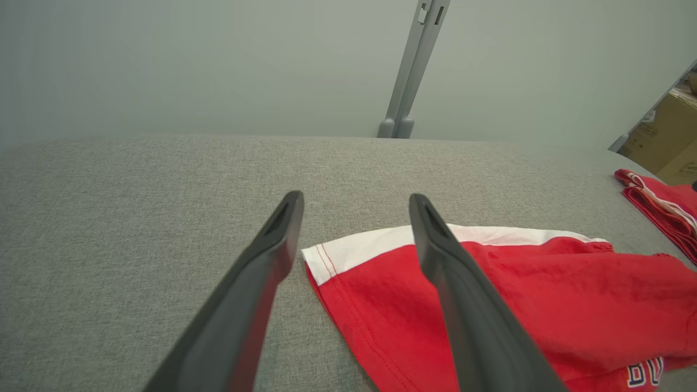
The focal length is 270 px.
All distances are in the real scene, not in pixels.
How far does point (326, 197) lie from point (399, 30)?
0.398 meters

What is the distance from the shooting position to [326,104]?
550 millimetres

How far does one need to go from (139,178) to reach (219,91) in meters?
0.299

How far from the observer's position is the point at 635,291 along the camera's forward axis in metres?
0.170

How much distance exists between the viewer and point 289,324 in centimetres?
16.4

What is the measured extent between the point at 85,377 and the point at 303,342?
0.375ft

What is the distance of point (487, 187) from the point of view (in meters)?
0.297

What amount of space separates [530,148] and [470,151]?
126mm

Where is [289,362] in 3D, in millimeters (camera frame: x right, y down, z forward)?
(-34, 101, 150)

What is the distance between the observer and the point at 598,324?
0.158m

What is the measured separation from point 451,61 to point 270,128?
0.398 m

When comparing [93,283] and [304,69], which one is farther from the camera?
[304,69]

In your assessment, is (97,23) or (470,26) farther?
(470,26)

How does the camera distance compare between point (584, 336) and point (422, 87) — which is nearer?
point (584, 336)

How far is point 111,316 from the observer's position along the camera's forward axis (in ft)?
0.486

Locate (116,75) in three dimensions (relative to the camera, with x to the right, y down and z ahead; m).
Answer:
(-0.354, -0.173, 0.385)

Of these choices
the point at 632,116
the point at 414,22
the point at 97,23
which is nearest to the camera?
the point at 97,23

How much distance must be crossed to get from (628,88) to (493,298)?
0.998m

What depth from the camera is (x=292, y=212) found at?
9.7 centimetres

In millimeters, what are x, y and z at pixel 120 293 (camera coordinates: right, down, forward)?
(-142, 65, 158)

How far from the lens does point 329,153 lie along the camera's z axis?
0.299 m

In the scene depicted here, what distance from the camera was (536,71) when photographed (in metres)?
0.586

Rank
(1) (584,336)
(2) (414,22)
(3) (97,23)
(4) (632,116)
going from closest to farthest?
1. (1) (584,336)
2. (3) (97,23)
3. (2) (414,22)
4. (4) (632,116)
